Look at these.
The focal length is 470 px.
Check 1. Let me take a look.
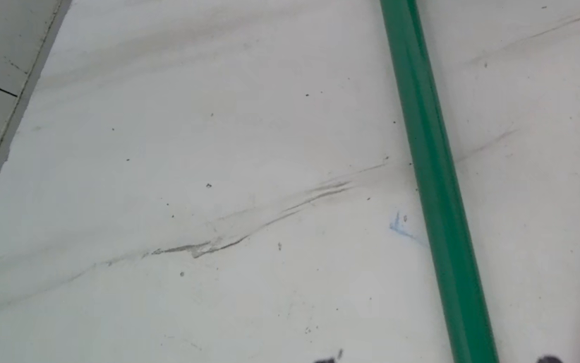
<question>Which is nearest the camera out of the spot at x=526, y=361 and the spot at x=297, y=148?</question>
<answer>the spot at x=526, y=361</answer>
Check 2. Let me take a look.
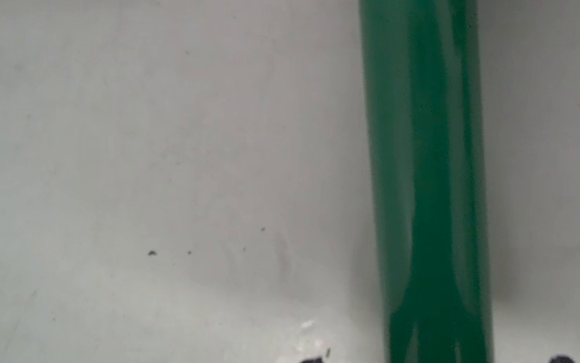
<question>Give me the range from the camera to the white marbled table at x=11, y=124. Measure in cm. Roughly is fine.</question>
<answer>13 cm</answer>
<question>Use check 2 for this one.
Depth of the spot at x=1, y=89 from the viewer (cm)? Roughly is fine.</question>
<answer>13 cm</answer>
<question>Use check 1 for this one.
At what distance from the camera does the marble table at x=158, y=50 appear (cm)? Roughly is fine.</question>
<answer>32 cm</answer>
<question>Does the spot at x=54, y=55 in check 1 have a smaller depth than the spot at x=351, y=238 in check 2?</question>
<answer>no</answer>
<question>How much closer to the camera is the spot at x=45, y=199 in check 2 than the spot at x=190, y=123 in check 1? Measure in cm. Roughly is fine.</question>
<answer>18 cm</answer>
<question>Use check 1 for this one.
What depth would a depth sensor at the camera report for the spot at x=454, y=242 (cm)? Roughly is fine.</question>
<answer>23 cm</answer>
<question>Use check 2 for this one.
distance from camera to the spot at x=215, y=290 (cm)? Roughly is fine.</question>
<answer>12 cm</answer>
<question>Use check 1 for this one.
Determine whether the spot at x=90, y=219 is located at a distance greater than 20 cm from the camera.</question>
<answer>yes</answer>
